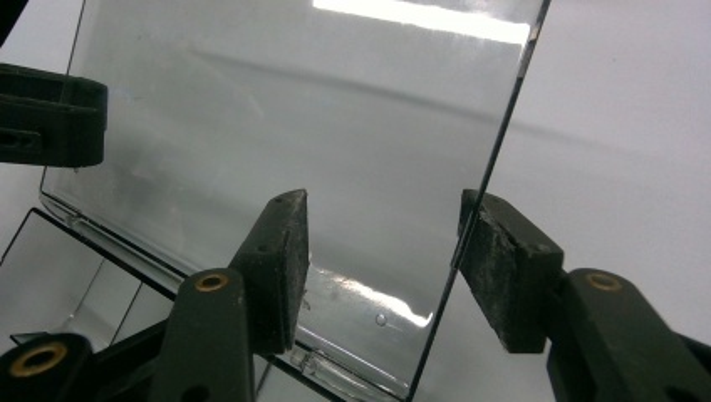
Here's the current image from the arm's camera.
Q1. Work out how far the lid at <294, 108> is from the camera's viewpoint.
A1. The camera is 182 mm from the lid at <294, 108>.

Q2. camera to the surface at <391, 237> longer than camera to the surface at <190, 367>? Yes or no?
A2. yes

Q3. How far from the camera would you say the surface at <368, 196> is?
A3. 154 mm.

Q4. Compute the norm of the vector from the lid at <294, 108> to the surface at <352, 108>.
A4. Somewhere around 32 mm.

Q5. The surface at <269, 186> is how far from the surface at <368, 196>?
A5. That's roughly 51 mm.

